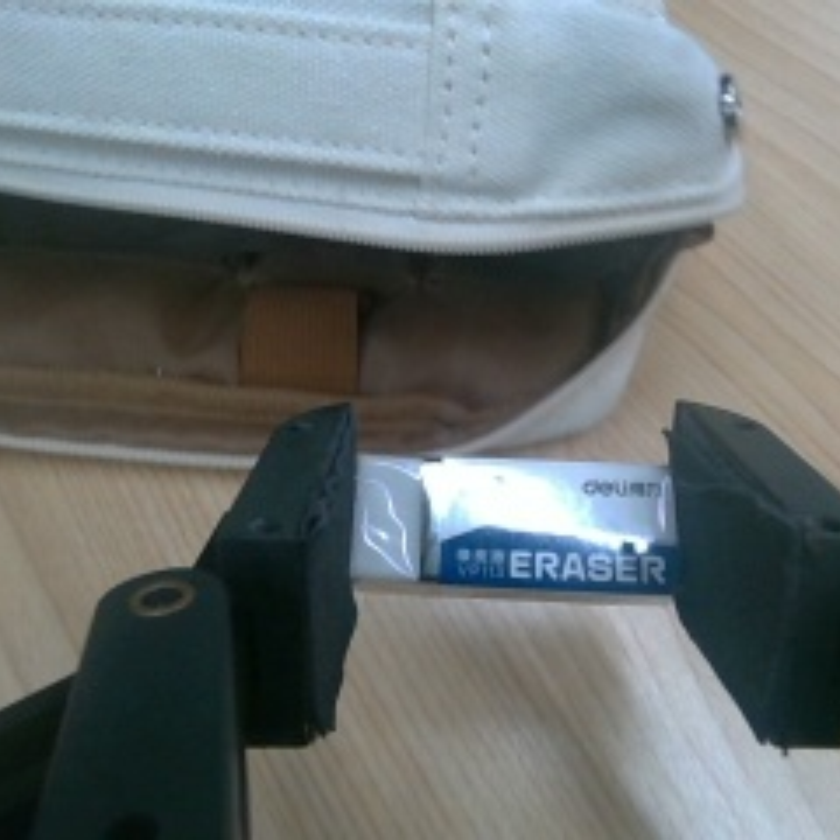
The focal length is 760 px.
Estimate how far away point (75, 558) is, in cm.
15.6
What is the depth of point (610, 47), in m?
0.094
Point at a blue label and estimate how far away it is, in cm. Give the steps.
Location: (502, 558)
Edges: (443, 555), (681, 568)
Apparent span = √((681 − 443)² + (568 − 555)²) = 238 px
Real span ≈ 2.6 cm
Distance = focal length × real span ÷ apparent span = 760 × 2.6 ÷ 238 = 8.3 cm
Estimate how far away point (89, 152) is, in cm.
10.9
